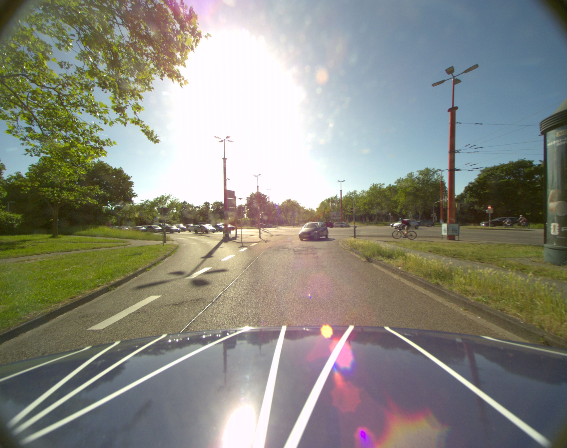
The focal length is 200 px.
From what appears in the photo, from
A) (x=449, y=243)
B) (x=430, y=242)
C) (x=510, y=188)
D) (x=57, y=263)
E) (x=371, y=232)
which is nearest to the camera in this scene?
(x=57, y=263)

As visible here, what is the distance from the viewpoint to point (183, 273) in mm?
7194

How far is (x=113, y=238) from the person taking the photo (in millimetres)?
22204

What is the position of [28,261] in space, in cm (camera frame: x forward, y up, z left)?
(968, -172, 1246)

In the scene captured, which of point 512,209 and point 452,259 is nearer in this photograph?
point 452,259

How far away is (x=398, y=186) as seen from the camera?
78873 mm

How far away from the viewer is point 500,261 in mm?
6951

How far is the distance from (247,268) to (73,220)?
33.8m

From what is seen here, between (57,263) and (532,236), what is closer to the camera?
(57,263)

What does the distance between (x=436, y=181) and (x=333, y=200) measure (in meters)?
30.5

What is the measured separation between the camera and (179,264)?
29.5 feet

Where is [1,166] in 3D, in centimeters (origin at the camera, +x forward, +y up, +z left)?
(3544, 1066, 5032)

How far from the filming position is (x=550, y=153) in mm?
5794

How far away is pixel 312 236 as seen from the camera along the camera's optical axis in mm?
17908

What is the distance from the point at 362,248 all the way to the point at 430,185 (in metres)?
65.7

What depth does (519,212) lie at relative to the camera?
43028 millimetres

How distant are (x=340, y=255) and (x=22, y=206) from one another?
1799 inches

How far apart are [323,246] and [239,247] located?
19.5ft

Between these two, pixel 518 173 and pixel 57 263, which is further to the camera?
pixel 518 173

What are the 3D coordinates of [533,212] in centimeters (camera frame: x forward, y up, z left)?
(4080, 278, -5108)

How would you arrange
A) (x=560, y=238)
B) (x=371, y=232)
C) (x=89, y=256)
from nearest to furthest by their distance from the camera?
1. (x=560, y=238)
2. (x=89, y=256)
3. (x=371, y=232)

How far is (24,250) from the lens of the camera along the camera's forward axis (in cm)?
1240

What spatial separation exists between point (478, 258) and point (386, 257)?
342 cm
